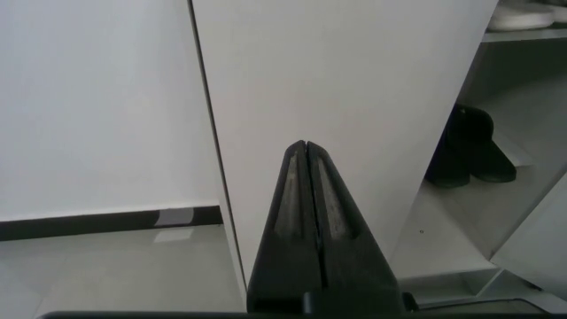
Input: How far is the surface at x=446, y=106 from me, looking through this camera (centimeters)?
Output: The camera is 33.3 cm from the surface at x=446, y=106.
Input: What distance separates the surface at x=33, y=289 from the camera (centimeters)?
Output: The depth is 68.1 cm.
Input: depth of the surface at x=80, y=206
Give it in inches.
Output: 29.3 in or so.
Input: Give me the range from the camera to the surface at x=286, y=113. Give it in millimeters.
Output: The camera is 320 mm from the surface at x=286, y=113.
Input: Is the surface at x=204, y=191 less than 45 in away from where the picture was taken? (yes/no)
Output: yes
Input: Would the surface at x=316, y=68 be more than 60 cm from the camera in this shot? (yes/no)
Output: no
